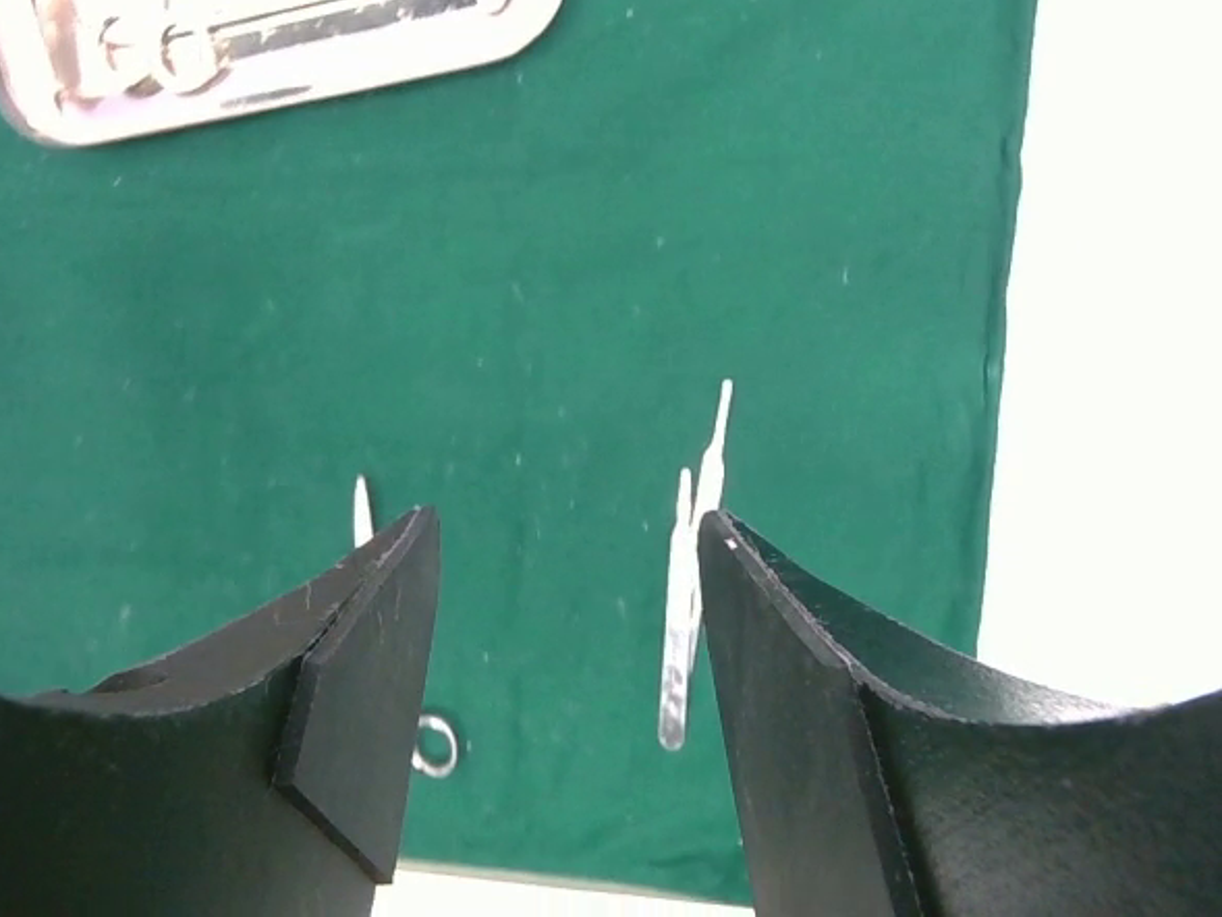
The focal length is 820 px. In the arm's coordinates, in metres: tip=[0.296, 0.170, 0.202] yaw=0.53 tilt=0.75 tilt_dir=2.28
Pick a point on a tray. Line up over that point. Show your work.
Tray: pixel (268, 3)
Where the gripper would land: (646, 412)
Gap right in the image ≈ -0.152 m
Gap up in the image ≈ 0.162 m
Image right, in the arm's axes = (cos(yaw), sin(yaw)) = (cos(0.53), sin(0.53)) = (0.863, 0.506)
Image up, in the arm's axes = (-sin(yaw), cos(yaw)) = (-0.506, 0.863)
Move = gap right · image right + gap up · image up = -0.152 · (0.863, 0.506) + 0.162 · (-0.506, 0.863) = (-0.213, 0.063) m
Target = tip + move = (0.296, 0.170) + (-0.213, 0.063) = (0.083, 0.233) m
Length of the move = √((-0.213)² + 0.063²) = 0.222 m
Lined up already (within 0.02 m)? 0.222 ≥ 0.02, so no
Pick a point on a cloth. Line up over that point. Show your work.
Cloth: pixel (519, 254)
Where the gripper would land: (646, 412)
Gap right in the image ≈ -0.051 m
Gap up in the image ≈ 0.063 m
Image right, in the arm's axes = (cos(yaw), sin(yaw)) = (cos(0.53), sin(0.53)) = (0.863, 0.506)
Image up, in the arm's axes = (-sin(yaw), cos(yaw)) = (-0.506, 0.863)
Move = gap right · image right + gap up · image up = -0.051 · (0.863, 0.506) + 0.063 · (-0.506, 0.863) = (-0.076, 0.029) m
Target = tip + move = (0.296, 0.170) + (-0.076, 0.029) = (0.220, 0.199) m
Length of the move = √((-0.076)² + 0.029²) = 0.081 m
Lined up already (within 0.02 m)? 0.081 ≥ 0.02, so no
